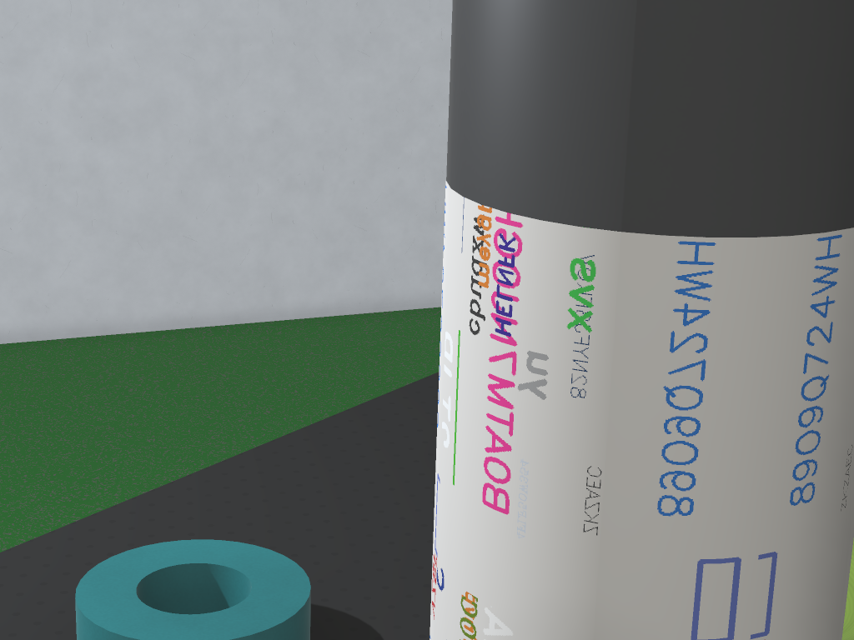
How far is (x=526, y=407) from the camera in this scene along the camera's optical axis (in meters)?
0.294

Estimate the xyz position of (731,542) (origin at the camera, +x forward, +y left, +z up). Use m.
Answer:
(0.292, -0.056, -0.041)

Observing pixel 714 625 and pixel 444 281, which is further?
pixel 444 281

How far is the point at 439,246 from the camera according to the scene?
312.9 cm

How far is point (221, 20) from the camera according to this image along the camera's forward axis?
111.69 inches

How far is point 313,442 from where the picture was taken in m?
0.604

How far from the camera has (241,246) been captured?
296.9cm

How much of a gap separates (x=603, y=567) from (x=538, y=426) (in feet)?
0.095

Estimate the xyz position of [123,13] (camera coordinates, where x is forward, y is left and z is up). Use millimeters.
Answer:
(2767, 533, 537)

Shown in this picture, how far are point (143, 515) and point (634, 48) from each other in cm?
31.7

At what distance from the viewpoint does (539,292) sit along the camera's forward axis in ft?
0.941

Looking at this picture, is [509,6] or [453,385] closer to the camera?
[509,6]

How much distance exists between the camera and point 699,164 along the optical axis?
271 millimetres

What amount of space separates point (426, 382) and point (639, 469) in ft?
1.287

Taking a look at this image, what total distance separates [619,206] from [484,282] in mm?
34

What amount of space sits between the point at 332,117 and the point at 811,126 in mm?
2729

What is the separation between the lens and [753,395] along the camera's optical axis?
28.5cm

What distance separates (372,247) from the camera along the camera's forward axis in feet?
10.083

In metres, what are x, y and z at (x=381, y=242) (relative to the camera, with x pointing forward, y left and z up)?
(3.078, 0.089, 0.152)

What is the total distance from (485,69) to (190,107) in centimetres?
263.0

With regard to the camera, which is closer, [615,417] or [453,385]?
[615,417]
